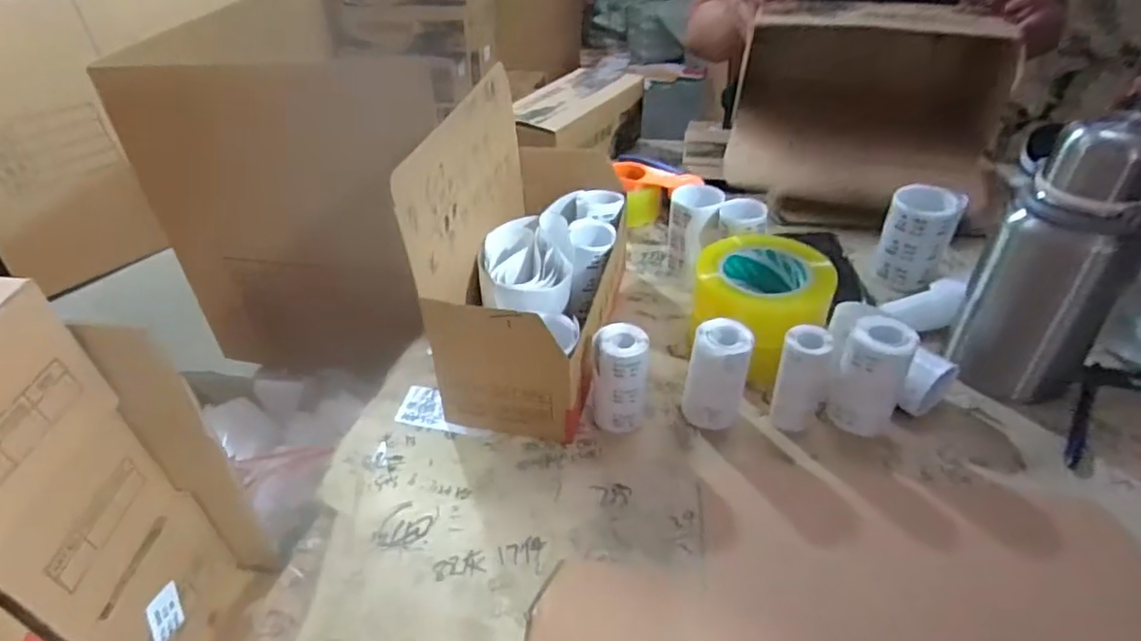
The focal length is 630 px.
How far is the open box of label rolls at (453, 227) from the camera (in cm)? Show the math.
Endpoints: (481, 80), (570, 442)
Real span: about 37.3 cm
Span in the image = sqrt((570 - 481)^2 + (442 - 80)^2) = 373 px
Depth = focal length * real span / span in the image = 630 * 37.3 / 373 = 63.0 cm
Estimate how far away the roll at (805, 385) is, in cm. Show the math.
Endpoints: (814, 325), (790, 432)
Real span: about 9.5 cm
Span in the image = sqrt((814 - 790)^2 + (432 - 325)^2) = 110 px
Depth = focal length * real span / span in the image = 630 * 9.5 / 110 = 54.4 cm
